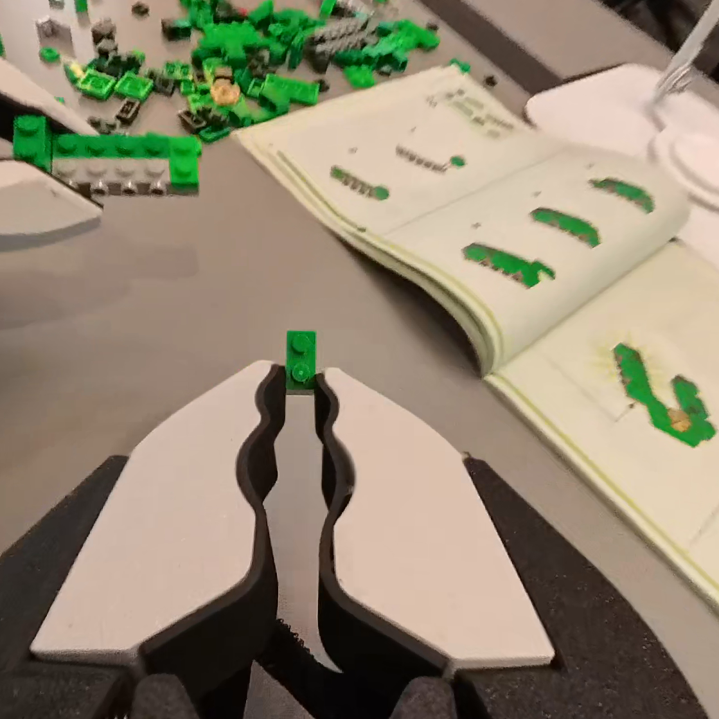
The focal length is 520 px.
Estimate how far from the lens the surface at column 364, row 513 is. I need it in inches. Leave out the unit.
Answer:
3.2
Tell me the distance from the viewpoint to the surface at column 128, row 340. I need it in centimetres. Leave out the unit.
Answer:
20.2
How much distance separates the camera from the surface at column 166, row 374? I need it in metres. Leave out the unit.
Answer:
0.198
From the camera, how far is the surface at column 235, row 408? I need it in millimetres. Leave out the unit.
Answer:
104
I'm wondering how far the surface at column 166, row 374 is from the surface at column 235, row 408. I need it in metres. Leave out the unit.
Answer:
0.108
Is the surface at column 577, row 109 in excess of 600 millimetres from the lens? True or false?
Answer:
false
